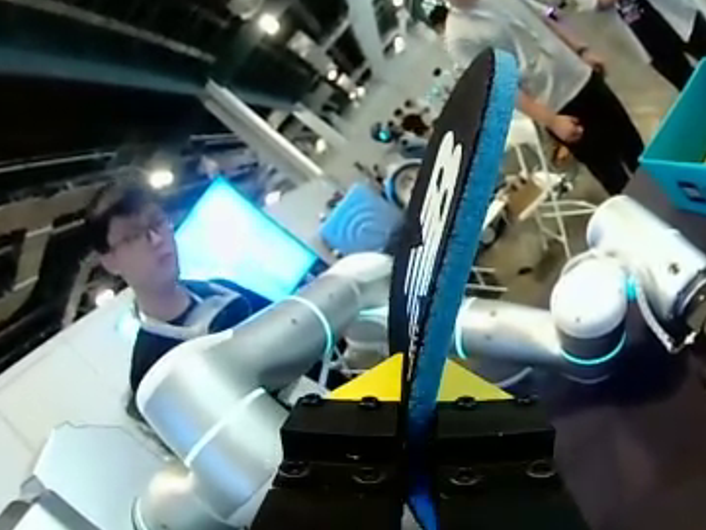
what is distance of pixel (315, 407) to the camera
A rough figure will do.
0.09 m
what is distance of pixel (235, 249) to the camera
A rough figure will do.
1.96 m
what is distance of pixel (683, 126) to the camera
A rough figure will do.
0.57 m
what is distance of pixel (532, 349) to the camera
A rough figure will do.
0.53 m
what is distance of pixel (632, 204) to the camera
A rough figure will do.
0.46 m
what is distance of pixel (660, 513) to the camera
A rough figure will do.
0.33 m
